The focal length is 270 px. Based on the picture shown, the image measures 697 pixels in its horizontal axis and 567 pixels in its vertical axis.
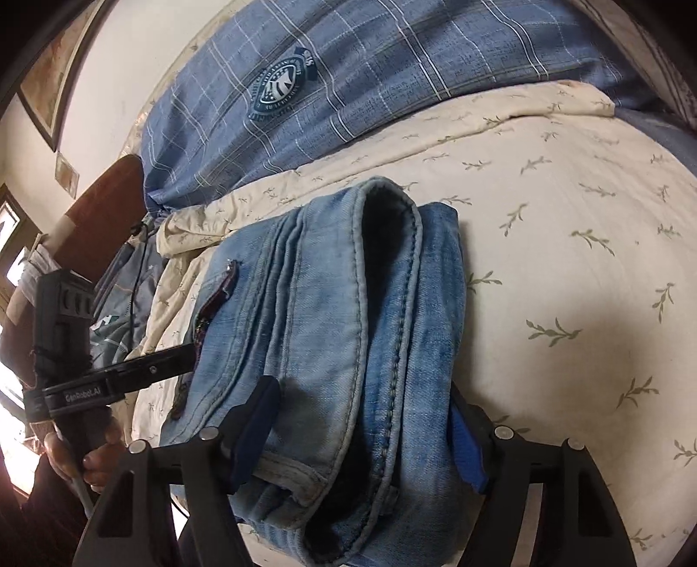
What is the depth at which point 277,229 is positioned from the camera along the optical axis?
151mm

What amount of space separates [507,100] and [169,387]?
52.6cm

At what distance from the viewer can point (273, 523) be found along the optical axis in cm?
6.5

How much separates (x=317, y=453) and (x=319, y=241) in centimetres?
9.6

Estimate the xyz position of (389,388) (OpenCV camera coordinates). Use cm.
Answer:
(1.6, 4.0, 9.7)

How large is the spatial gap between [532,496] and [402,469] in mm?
57

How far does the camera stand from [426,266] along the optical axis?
122 millimetres

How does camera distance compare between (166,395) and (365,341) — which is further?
(166,395)

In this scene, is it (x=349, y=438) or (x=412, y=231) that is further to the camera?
(x=412, y=231)

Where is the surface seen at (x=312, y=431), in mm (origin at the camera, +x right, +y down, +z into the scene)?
(-14, 57, 92)

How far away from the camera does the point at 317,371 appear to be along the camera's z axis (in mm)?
106

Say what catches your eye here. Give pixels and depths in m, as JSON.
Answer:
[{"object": "round crest", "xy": [279, 94], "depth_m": 0.363}]

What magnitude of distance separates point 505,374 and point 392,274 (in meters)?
0.069

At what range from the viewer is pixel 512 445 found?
0.195ft

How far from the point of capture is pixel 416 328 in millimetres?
110

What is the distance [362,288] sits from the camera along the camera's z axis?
110 millimetres

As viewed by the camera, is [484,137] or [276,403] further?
[484,137]

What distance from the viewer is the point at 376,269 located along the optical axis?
0.125 meters
